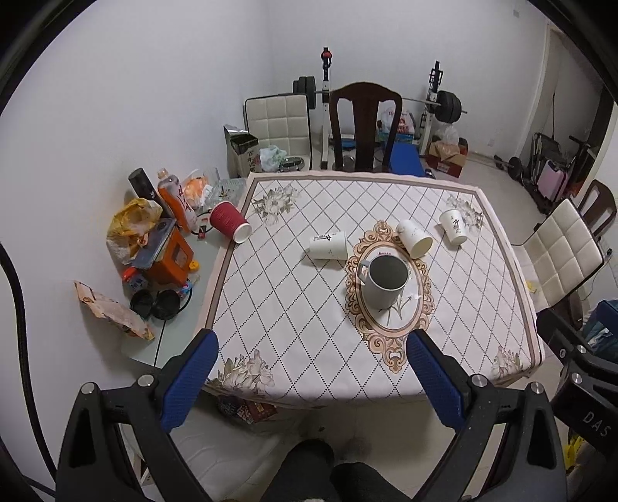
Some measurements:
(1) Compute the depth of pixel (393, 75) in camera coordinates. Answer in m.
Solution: 1.62 meters
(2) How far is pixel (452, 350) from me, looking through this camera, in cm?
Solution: 43 centimeters
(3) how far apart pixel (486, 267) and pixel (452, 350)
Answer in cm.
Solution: 28 centimeters
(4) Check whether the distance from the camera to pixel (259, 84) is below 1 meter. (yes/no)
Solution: no
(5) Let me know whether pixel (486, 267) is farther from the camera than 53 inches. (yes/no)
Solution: no
